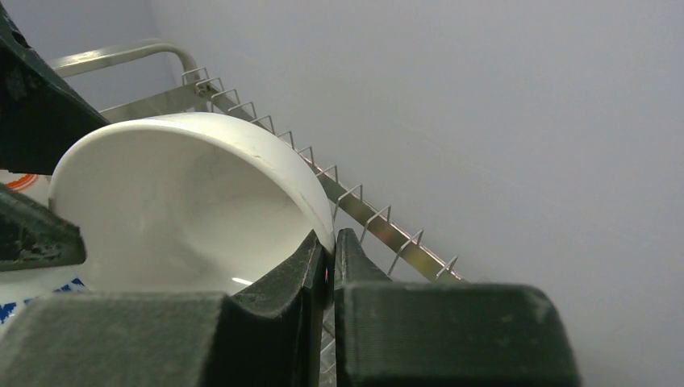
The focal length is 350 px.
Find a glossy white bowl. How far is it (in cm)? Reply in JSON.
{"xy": [191, 197], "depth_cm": 16.8}
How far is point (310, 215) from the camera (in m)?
0.11
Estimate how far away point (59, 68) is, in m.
0.30
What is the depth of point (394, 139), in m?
0.50
